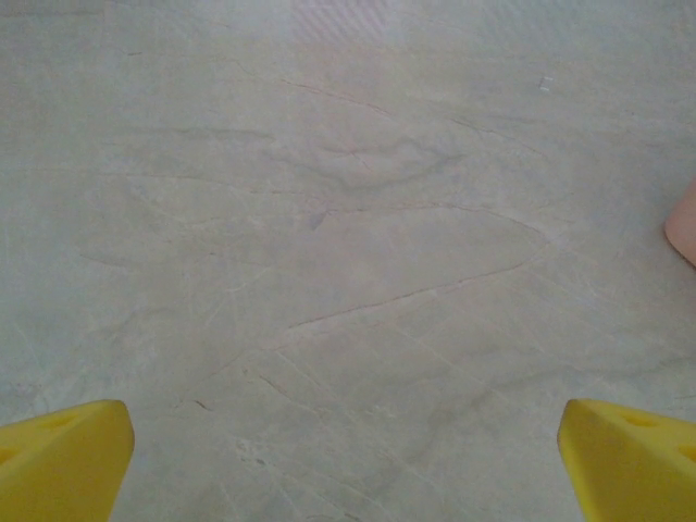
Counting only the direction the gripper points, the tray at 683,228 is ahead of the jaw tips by 0.098 meters.
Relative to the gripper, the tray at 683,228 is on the right.
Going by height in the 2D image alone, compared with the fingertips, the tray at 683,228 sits higher.
